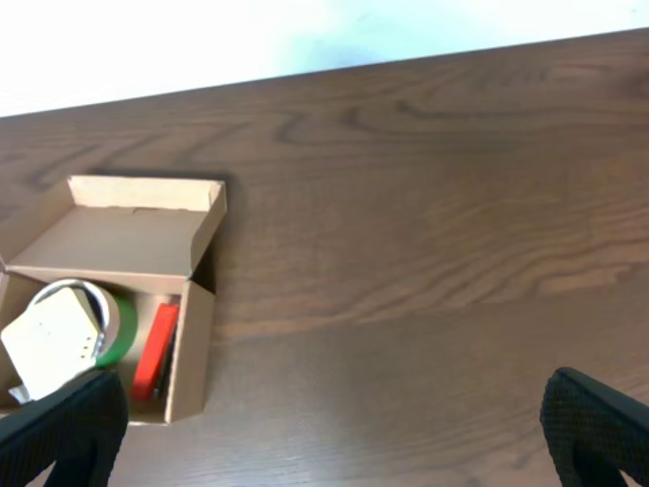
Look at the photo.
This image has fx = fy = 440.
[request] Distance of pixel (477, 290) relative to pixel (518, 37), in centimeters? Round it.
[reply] 36 cm
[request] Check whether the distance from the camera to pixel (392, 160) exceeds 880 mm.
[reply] nope
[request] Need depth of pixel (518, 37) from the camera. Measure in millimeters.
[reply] 604 mm
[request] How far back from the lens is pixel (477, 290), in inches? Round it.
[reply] 21 in
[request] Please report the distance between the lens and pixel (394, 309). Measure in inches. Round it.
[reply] 21 in
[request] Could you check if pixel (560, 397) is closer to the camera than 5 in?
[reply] yep
